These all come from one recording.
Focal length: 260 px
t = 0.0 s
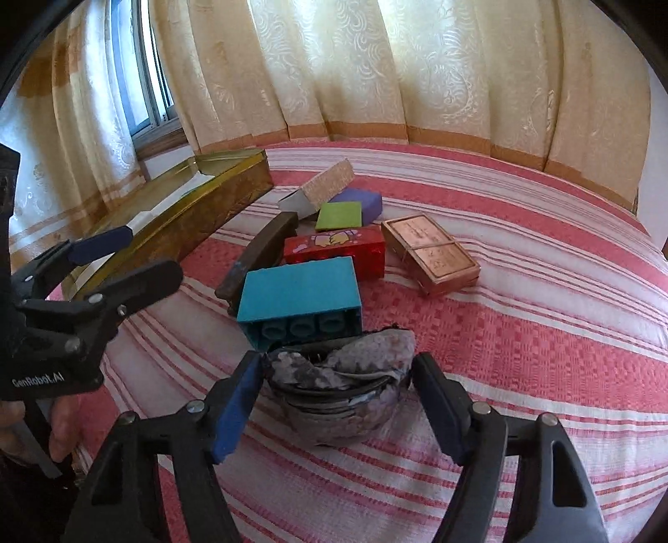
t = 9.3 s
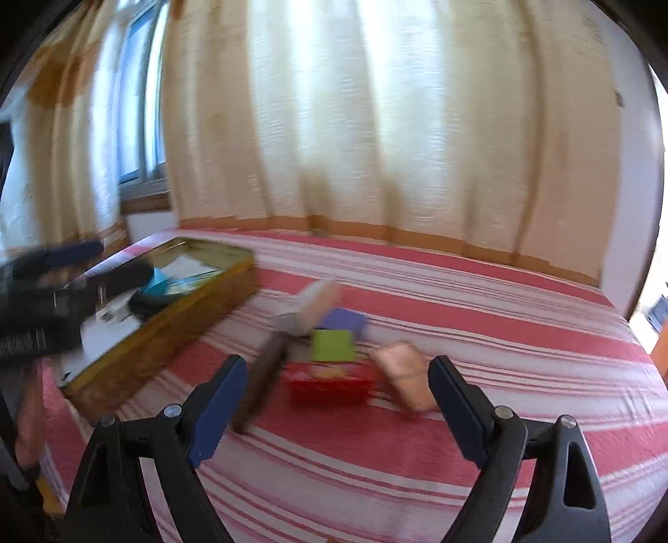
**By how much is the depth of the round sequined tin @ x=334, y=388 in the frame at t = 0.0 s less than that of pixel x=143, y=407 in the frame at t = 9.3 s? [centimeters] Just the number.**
6.5

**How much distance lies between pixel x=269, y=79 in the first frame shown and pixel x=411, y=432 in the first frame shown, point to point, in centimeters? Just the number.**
57.7

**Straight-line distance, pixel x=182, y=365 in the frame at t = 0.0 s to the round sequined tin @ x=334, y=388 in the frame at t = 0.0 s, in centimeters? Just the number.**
10.9

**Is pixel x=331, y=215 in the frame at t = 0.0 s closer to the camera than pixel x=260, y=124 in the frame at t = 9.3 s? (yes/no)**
yes

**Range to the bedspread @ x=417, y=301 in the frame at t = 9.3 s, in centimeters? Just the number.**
31.5

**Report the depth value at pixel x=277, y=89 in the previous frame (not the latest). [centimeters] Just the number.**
37.9

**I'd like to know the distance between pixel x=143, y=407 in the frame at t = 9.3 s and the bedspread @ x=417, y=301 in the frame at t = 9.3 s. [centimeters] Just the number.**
32.6

